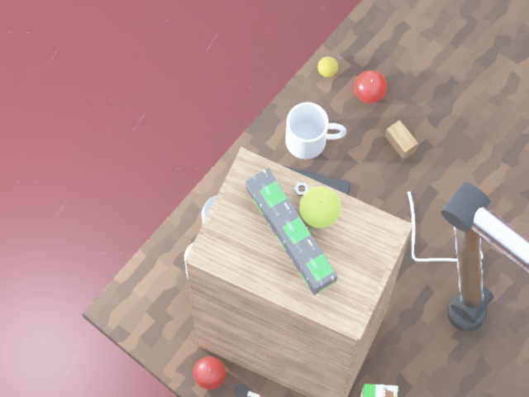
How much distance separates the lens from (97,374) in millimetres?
4355

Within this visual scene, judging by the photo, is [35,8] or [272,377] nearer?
[272,377]

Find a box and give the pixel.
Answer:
(291,231)

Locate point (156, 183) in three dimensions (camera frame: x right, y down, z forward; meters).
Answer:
(-0.261, -0.037, 4.489)

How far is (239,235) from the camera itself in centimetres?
290.4

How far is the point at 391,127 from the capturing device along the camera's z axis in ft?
11.696

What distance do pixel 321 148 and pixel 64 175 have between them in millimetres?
1097

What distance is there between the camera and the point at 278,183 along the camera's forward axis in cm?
288.7

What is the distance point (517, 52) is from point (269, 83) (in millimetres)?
1030

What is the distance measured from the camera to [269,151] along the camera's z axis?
3.594 metres

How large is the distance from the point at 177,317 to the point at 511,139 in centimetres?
73.6

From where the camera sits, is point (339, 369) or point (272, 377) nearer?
point (339, 369)

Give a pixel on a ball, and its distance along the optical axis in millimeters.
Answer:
[327,66], 3604 millimeters

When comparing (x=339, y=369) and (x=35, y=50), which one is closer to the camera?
(x=339, y=369)

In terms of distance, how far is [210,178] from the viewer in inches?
140.87

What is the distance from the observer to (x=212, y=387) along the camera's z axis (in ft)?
11.238

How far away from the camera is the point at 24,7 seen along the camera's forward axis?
461.7cm

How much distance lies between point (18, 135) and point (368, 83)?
1241 mm

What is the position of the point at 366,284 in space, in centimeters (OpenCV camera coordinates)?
(15.9, 13.3, 288.3)
